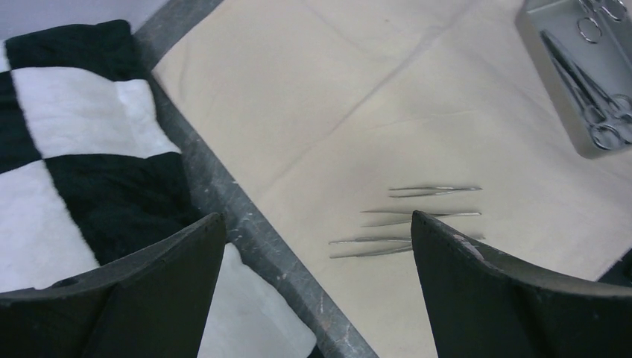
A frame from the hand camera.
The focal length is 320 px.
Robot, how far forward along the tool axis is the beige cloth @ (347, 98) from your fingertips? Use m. 0.270 m
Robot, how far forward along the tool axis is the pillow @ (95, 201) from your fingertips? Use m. 0.092 m
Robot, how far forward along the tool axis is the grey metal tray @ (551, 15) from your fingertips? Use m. 0.319 m
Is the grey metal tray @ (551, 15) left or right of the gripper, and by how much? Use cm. Right by 28.5 cm
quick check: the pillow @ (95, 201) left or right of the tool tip Left
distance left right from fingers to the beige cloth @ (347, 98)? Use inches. Right by 1.5 in
